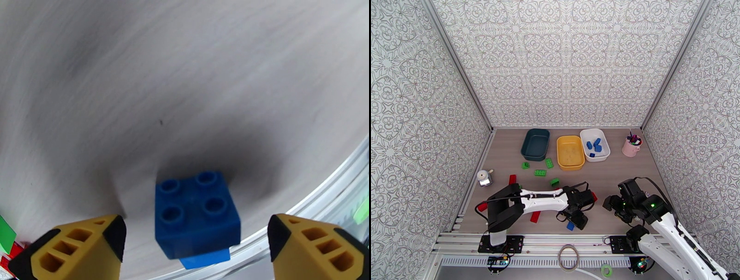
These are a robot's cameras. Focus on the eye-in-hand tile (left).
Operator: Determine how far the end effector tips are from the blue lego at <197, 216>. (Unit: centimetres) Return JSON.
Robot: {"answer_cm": 3.3}
